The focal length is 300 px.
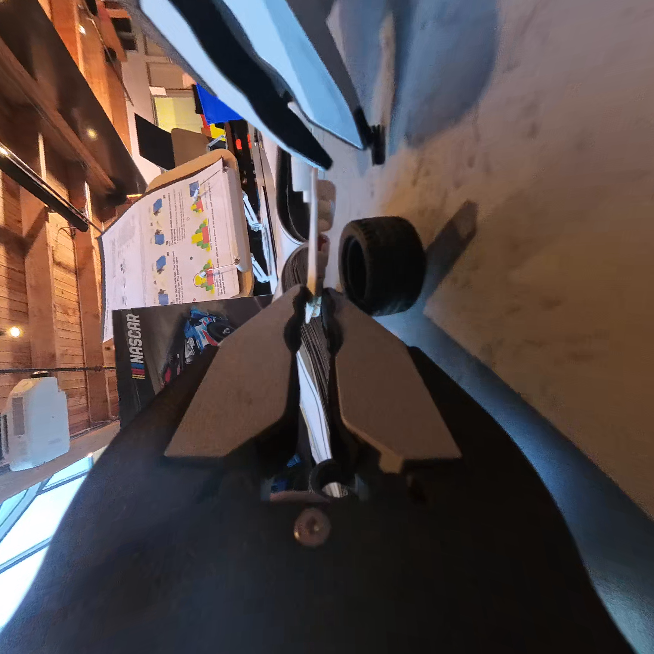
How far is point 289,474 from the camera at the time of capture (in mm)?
465

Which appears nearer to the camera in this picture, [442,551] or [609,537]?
[442,551]

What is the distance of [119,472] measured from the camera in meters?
0.061

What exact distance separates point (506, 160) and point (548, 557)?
0.086 meters

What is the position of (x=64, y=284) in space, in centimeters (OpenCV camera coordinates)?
(-419.0, -70.3, 461.2)

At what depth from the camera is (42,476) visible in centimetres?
270.8

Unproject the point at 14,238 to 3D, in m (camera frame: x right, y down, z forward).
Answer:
(-4.023, -1.152, 3.675)

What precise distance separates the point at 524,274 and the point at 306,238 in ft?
0.761

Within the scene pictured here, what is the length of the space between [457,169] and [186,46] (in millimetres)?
131

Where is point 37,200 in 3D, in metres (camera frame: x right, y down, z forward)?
(-3.996, -1.767, 3.937)

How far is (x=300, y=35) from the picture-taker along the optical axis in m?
0.094

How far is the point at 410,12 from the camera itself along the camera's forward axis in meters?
0.104

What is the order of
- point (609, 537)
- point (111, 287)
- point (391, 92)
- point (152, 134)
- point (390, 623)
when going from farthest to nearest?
point (152, 134), point (111, 287), point (391, 92), point (609, 537), point (390, 623)

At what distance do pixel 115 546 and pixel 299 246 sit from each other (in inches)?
10.10

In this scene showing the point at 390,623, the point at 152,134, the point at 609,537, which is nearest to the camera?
the point at 390,623

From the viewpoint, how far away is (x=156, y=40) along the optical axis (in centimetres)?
13.6

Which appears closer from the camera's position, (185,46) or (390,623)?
(390,623)

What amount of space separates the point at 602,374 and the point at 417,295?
6.8 centimetres

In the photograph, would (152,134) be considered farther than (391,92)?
Yes

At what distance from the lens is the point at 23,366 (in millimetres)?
3540

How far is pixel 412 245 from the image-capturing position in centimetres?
11.8

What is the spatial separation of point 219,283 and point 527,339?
0.547m

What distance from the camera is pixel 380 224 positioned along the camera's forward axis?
0.393 feet
